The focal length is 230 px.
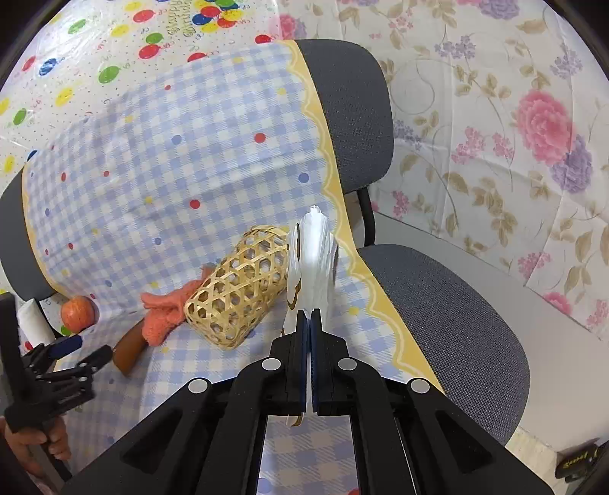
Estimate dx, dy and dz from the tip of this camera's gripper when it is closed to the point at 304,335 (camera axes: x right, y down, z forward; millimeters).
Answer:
(-2, -3, -29)

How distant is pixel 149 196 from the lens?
27.5cm

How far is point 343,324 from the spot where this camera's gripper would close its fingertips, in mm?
129

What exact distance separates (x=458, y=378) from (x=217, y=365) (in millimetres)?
240

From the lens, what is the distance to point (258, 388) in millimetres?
66

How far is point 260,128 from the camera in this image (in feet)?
0.921

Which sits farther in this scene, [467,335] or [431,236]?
[431,236]

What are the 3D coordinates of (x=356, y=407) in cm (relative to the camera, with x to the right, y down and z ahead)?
(1.5, 4.5, 6.0)

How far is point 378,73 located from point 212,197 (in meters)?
0.324

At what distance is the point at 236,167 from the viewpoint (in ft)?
0.963

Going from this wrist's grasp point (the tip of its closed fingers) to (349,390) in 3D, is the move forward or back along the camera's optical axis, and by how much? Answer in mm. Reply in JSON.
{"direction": "back", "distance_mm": 59}

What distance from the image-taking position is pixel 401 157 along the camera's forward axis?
1.362 ft

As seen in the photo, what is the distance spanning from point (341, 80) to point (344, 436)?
0.427 m

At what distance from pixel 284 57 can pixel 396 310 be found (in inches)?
14.97

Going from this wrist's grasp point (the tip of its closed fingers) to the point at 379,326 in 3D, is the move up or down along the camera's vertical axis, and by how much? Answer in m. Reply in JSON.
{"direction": "down", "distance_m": 0.035}

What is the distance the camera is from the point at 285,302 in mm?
288

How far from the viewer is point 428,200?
413 millimetres

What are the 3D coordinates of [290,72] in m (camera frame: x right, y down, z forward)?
(-0.024, -0.269, 0.259)

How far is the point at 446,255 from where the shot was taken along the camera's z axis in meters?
0.431

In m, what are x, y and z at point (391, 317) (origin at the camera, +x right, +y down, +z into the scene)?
(0.093, 0.063, 0.241)

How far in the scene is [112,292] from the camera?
30.9cm

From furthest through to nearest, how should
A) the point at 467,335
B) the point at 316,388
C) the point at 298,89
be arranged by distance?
the point at 298,89 > the point at 467,335 > the point at 316,388

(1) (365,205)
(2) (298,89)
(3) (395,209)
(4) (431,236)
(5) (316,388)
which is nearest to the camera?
(5) (316,388)

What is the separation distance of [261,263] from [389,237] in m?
0.349

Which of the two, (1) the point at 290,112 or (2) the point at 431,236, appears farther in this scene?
(2) the point at 431,236

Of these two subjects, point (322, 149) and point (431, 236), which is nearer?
point (322, 149)

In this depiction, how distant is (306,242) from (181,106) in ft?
0.966
